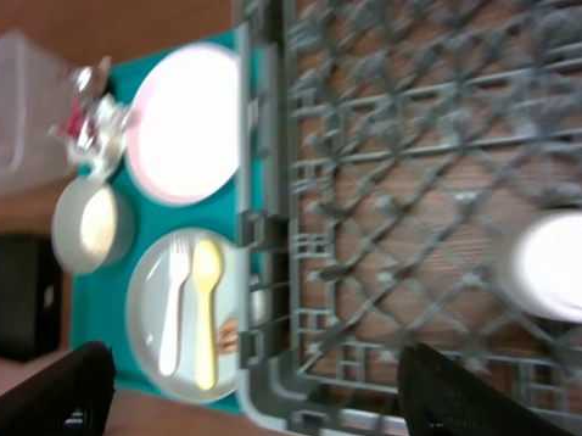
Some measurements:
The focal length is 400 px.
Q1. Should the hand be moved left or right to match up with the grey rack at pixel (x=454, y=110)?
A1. Going by the photo, right.

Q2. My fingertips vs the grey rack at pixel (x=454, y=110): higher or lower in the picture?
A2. In the picture, the fingertips appear lower than the grey rack at pixel (x=454, y=110).

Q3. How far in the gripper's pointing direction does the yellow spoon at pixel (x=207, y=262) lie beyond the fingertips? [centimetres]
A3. 30.5 cm more.

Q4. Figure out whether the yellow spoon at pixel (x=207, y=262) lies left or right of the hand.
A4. It's left for the yellow spoon at pixel (x=207, y=262).

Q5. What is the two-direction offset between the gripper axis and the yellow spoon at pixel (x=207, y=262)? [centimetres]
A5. It's 5.4 cm left and 15.6 cm down.

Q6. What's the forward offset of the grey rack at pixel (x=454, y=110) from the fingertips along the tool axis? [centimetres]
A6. Estimated 26.8 cm.

